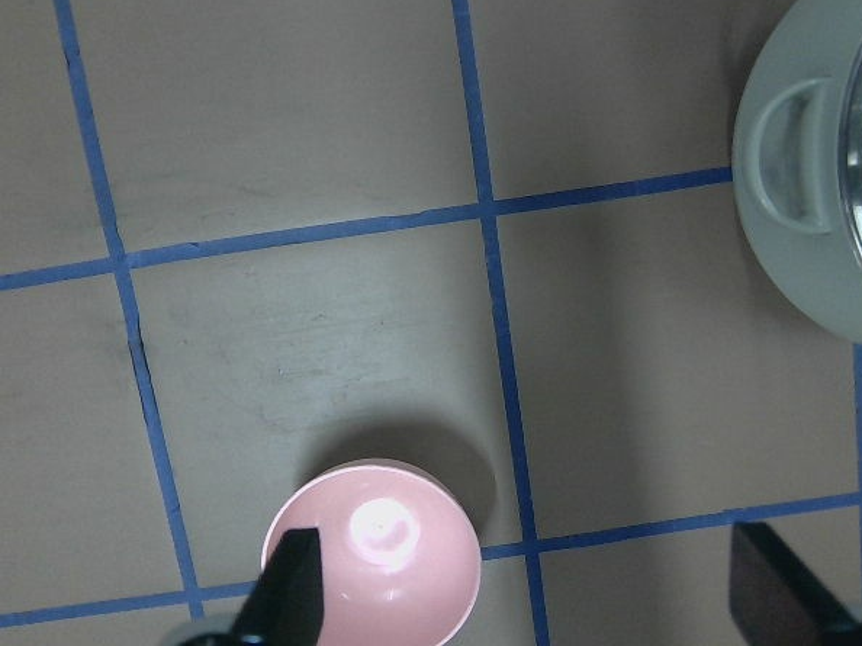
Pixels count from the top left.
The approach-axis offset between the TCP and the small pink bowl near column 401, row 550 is 28.7 centimetres.
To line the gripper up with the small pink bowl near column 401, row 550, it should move 5.9 centimetres left and 14.6 centimetres down.
